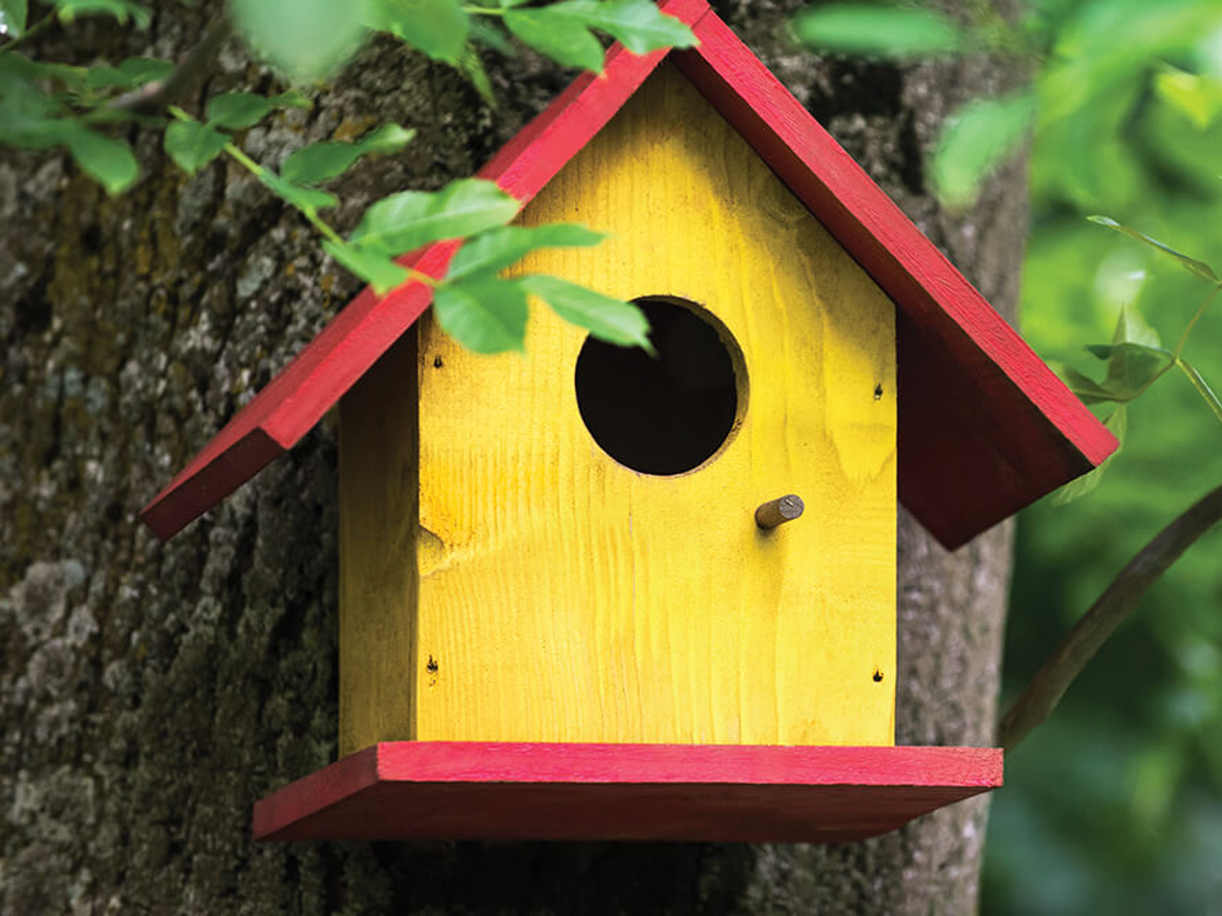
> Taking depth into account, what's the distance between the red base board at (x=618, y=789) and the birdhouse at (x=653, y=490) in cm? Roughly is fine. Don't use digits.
Nine centimetres.
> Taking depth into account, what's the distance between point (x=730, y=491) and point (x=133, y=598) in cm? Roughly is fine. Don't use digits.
Twenty-one centimetres.
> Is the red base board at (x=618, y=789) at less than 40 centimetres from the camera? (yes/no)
No.
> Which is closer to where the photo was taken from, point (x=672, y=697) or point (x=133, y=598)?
Point (x=672, y=697).
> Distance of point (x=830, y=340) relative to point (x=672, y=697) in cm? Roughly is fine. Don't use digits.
Eleven centimetres.
